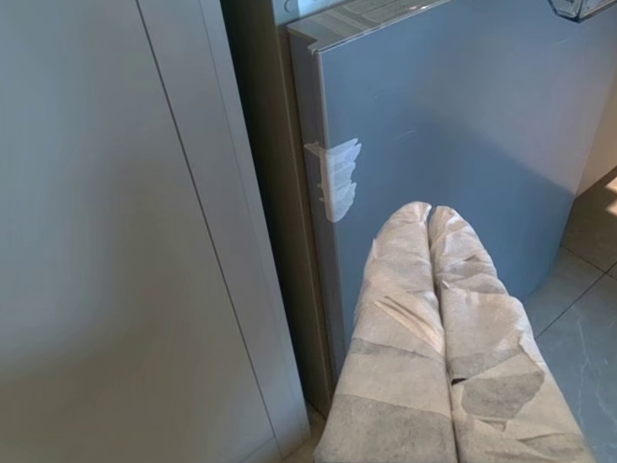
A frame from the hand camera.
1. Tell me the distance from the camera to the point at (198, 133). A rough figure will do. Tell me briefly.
The depth is 504 millimetres.
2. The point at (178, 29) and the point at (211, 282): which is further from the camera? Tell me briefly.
The more distant is the point at (211, 282).
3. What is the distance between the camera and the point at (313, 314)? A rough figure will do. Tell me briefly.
Maybe 726 millimetres.
